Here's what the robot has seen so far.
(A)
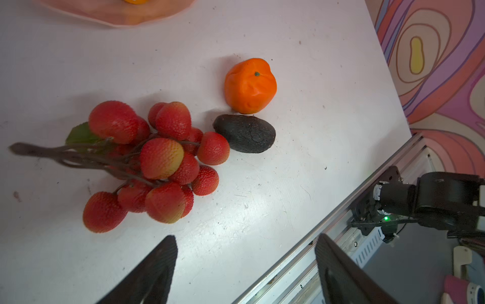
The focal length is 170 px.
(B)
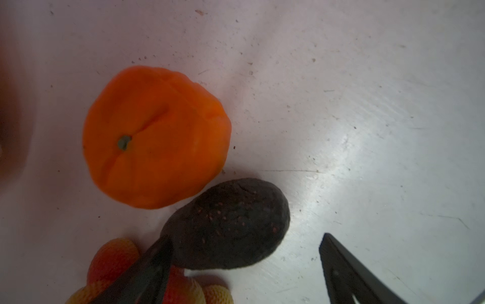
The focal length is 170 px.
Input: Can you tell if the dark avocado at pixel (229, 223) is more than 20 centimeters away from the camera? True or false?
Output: False
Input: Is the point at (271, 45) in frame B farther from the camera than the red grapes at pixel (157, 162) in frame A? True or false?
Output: False
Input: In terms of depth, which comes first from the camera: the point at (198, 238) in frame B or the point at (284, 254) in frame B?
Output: The point at (198, 238) in frame B
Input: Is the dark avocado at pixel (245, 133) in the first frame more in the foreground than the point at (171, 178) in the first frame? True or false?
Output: False
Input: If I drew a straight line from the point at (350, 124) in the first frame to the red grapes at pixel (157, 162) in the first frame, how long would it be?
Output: Approximately 41.4 centimeters
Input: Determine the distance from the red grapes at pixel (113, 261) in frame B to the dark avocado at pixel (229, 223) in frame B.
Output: Approximately 10.9 centimeters
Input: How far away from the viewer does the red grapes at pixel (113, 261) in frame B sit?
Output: Approximately 13.2 centimeters
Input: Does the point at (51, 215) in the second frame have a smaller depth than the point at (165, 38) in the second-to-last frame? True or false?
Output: True
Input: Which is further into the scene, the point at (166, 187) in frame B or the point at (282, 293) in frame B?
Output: The point at (282, 293) in frame B
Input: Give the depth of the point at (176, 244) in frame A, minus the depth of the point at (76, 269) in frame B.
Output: -8.0 centimeters
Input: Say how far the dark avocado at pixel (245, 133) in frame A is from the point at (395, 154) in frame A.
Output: Approximately 46.8 centimeters
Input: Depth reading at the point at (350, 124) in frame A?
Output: Approximately 39.7 centimeters
